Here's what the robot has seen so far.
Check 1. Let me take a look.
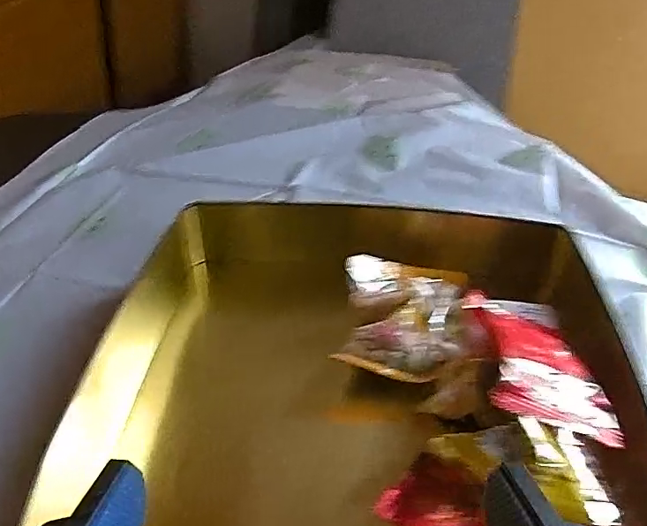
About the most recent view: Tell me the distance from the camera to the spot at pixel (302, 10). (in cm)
110.9 centimetres
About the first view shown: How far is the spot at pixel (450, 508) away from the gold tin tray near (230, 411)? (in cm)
13.3 centimetres
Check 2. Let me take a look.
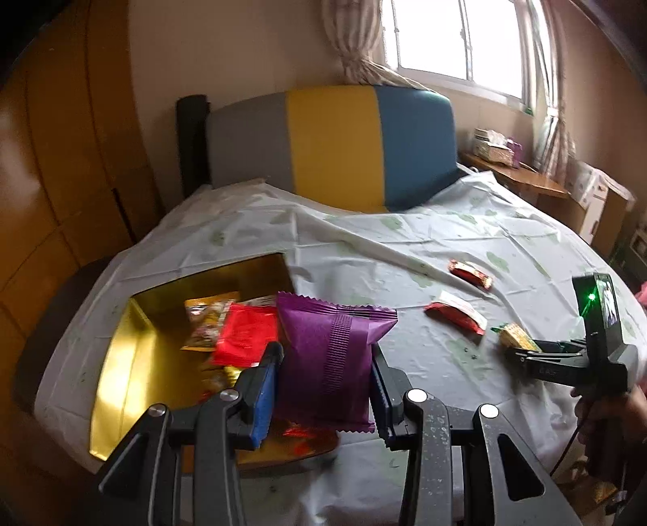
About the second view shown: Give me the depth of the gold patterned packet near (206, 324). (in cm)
29.3 centimetres
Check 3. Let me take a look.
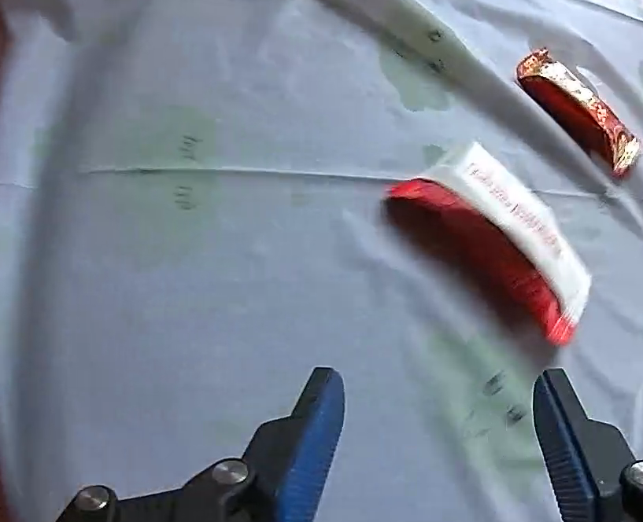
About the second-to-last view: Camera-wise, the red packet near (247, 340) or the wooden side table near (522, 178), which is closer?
the red packet
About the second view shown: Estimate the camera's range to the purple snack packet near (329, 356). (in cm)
10.1 centimetres
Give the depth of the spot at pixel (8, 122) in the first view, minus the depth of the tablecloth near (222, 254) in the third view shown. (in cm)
55.4 centimetres
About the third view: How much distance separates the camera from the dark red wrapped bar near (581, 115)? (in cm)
21.1 centimetres
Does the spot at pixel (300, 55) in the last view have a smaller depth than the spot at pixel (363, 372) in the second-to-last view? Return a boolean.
false
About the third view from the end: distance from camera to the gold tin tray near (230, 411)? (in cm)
28.6 centimetres
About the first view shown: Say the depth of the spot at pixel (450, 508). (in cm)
20.8 centimetres
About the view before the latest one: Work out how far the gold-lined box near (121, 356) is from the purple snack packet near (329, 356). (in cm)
33.8 centimetres
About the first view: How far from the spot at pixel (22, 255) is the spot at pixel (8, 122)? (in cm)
44.3 centimetres
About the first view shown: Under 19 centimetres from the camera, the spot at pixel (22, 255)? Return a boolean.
false
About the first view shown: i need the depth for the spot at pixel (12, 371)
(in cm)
30.4 centimetres
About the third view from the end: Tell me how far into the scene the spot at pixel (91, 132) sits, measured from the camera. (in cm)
62.7 centimetres
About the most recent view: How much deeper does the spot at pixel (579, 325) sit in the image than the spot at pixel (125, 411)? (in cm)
3.6 centimetres
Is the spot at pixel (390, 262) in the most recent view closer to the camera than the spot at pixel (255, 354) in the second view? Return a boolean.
true
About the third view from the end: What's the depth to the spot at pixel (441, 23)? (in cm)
97.7 centimetres
